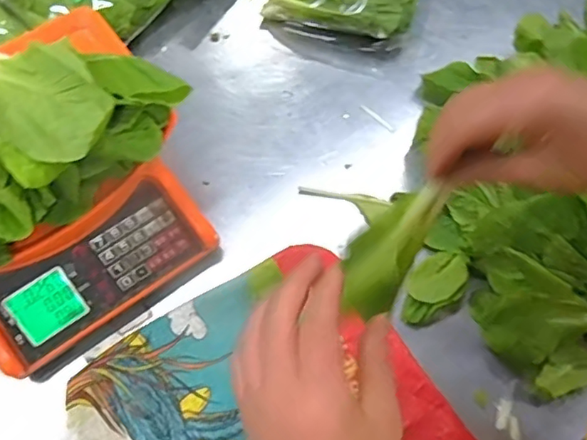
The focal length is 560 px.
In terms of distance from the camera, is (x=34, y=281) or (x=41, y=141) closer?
(x=41, y=141)

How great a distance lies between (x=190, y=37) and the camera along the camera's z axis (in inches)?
28.55

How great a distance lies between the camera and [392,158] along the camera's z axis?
0.649 meters

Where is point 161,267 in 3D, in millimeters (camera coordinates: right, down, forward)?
(-135, 47, 565)

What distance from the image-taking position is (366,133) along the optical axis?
26.27 inches

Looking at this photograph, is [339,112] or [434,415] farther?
[339,112]

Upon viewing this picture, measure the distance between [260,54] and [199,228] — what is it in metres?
0.273

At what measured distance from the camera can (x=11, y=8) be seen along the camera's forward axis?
0.684m

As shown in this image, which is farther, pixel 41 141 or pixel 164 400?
pixel 164 400

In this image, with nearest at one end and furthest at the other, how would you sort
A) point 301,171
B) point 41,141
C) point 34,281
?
point 41,141
point 34,281
point 301,171

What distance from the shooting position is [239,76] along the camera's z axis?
69.1cm

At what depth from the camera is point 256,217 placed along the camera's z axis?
0.628m

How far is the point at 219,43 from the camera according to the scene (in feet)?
2.351

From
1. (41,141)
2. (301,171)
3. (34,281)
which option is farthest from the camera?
(301,171)

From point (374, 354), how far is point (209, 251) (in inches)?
11.87

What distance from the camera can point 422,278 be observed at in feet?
1.931

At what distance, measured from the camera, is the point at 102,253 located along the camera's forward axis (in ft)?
1.772

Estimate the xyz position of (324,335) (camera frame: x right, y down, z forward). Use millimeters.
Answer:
(16, 59, 289)

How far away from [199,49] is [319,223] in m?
0.289

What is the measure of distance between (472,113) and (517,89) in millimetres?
26

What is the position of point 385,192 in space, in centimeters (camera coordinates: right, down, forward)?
(10.3, -3.2, 62.5)

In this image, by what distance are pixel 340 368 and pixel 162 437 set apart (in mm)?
319

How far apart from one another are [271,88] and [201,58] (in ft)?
0.337
